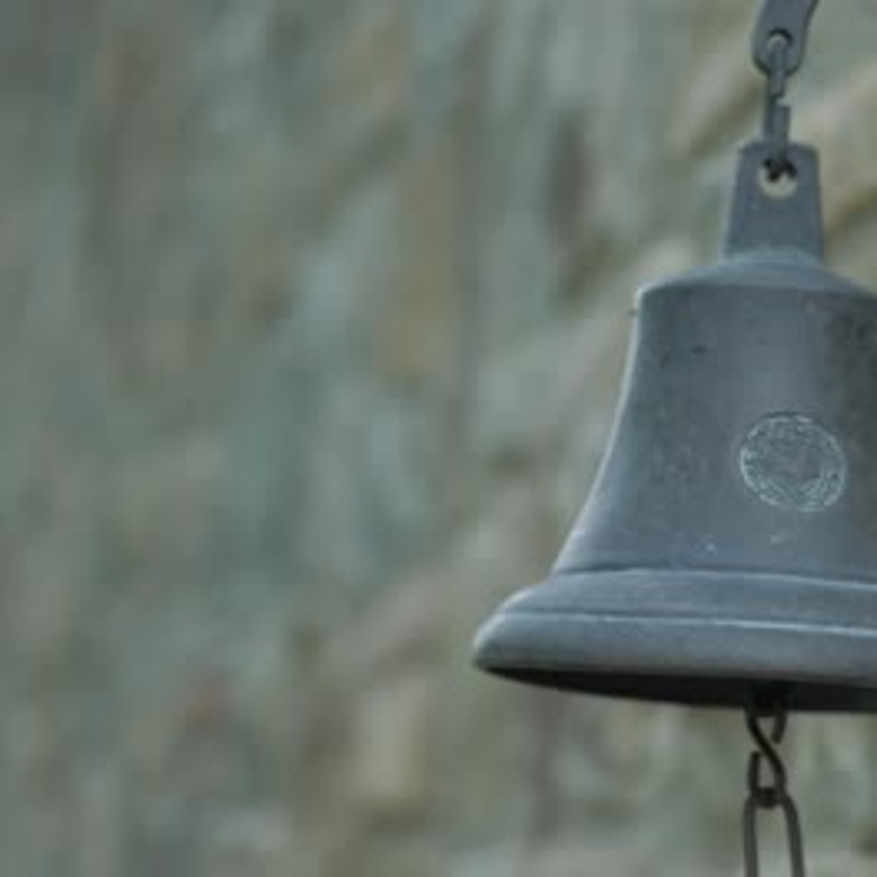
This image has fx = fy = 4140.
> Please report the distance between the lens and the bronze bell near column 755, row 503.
1.24 m
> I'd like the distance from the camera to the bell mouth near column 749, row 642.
1.18 m
